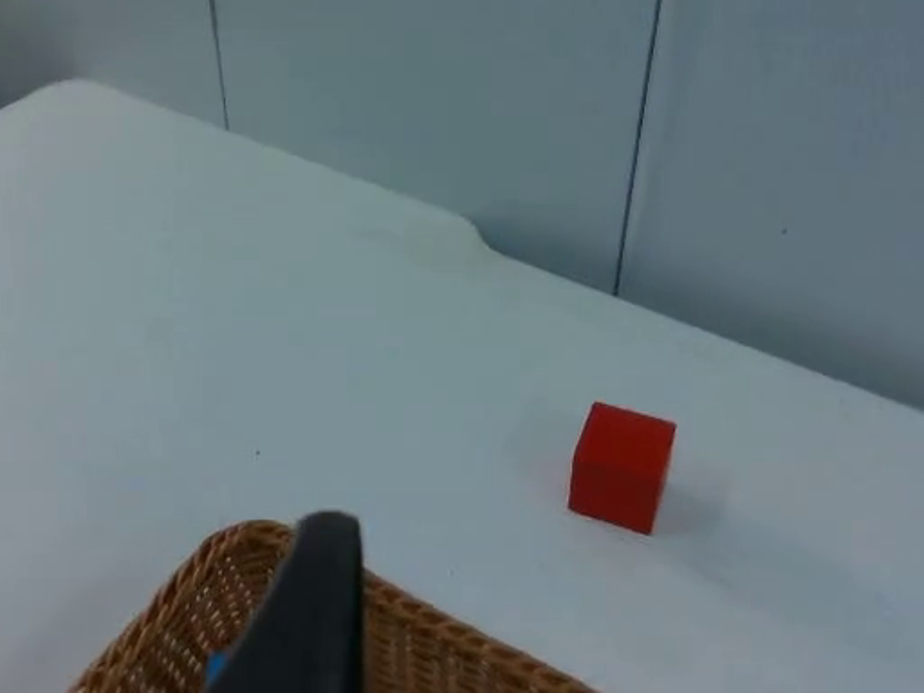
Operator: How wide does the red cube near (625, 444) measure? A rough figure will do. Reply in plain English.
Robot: 51 millimeters wide.
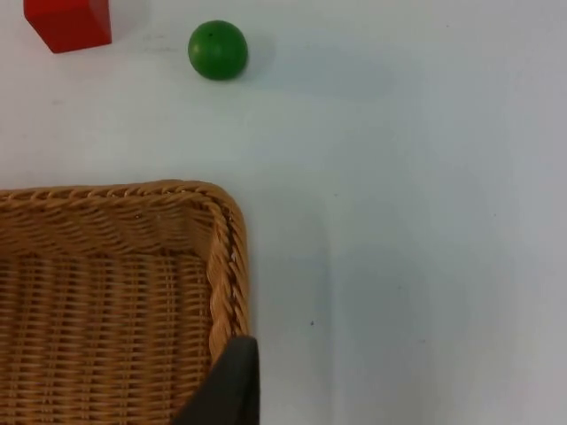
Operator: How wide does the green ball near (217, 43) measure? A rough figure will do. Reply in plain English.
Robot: 44 millimeters wide.
